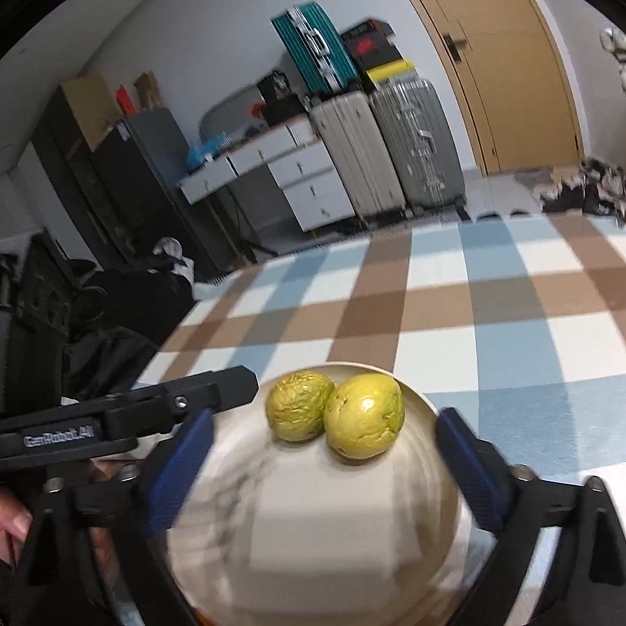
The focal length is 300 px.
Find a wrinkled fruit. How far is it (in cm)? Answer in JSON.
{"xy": [299, 407], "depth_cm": 18.6}
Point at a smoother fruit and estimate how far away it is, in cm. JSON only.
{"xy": [364, 417], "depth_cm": 15.8}
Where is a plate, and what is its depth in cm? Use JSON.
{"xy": [311, 530], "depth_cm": 15.3}
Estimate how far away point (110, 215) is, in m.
1.947
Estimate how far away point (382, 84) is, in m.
1.133
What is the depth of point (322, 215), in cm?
167.3
